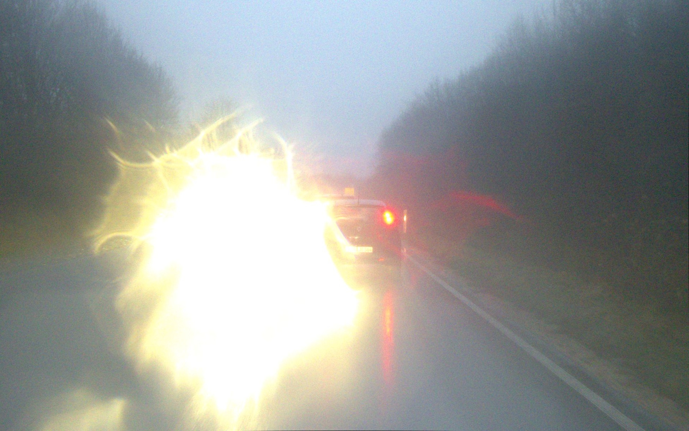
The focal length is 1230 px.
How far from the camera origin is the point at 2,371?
10653 millimetres

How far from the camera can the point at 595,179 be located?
3573 centimetres

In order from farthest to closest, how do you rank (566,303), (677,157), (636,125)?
(636,125) → (677,157) → (566,303)

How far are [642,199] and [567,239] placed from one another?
8236 mm

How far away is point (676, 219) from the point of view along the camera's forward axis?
108 feet

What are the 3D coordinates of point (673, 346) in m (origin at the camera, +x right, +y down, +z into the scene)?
(3.29, 1.33, 12.23)

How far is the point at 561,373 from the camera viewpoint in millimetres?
10723

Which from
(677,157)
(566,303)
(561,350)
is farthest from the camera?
(677,157)

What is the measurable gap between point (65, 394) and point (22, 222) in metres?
29.5

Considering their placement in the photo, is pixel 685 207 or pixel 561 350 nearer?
pixel 561 350

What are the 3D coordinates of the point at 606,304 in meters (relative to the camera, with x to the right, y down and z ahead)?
(3.84, 1.34, 17.86)

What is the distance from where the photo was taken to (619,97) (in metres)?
36.1

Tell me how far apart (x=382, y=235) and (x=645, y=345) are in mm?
10920

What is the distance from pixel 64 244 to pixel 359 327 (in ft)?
58.2

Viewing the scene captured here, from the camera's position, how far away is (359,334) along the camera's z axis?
22.7 m

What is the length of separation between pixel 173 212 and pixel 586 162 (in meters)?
17.8

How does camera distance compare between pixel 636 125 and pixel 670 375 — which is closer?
pixel 670 375

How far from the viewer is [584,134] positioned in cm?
3504

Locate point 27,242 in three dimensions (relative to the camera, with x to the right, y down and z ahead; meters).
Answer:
(-9.16, 0.92, 35.73)

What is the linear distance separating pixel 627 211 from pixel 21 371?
2503cm

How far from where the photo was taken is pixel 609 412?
29.0 ft

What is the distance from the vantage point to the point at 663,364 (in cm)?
1088

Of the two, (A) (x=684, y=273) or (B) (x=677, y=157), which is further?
(B) (x=677, y=157)
